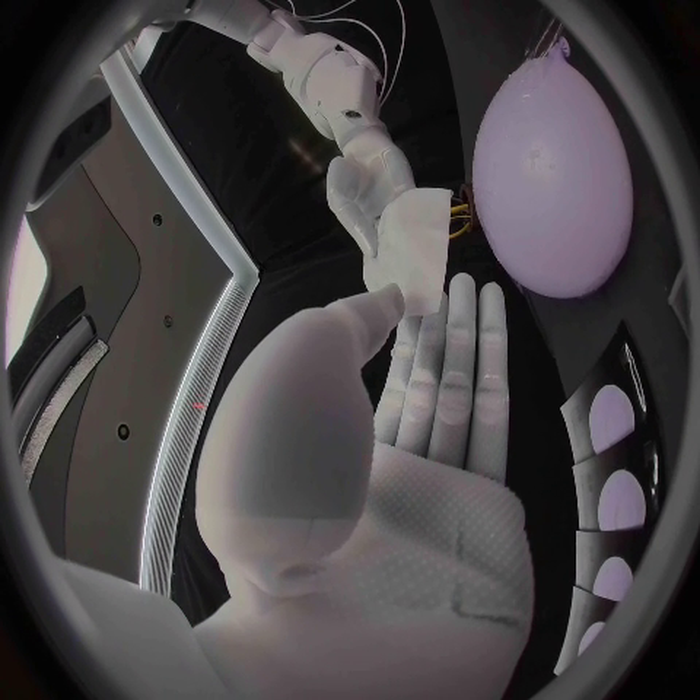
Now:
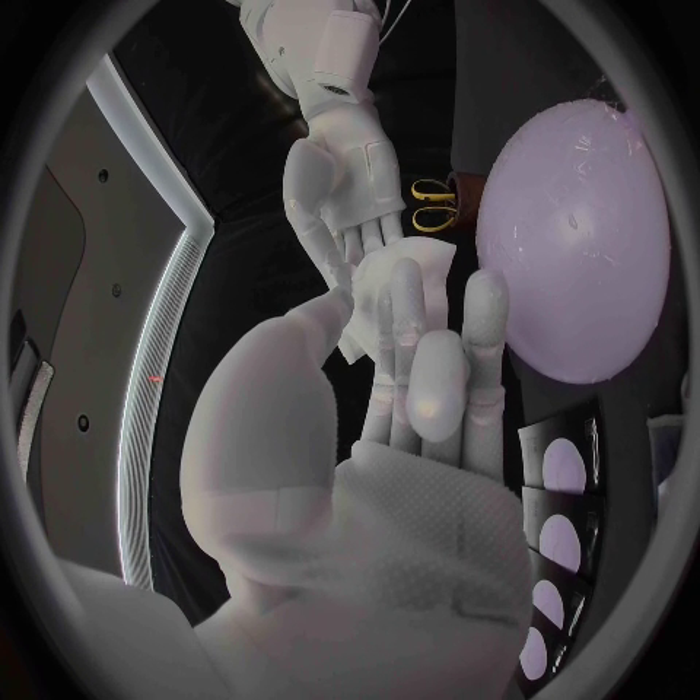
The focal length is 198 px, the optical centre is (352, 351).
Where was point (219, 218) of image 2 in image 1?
[263, 268]
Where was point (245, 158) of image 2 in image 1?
[285, 212]
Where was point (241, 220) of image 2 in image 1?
[283, 270]
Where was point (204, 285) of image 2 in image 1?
[249, 326]
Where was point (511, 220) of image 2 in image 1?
[488, 169]
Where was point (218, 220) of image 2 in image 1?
[262, 270]
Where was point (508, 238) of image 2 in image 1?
[489, 182]
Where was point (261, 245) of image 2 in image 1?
[303, 290]
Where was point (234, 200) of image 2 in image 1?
[276, 251]
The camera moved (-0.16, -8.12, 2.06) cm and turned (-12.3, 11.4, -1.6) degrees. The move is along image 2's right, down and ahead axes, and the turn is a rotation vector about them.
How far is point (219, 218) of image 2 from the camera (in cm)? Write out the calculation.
Same point in image 1: (263, 268)
Lens distortion: too large to triangulate
Depth by eye ≈ 134.4 cm
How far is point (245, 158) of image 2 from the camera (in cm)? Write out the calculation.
Same point in image 1: (285, 212)
Lens distortion: too large to triangulate
Depth by eye ≈ 92.2 cm
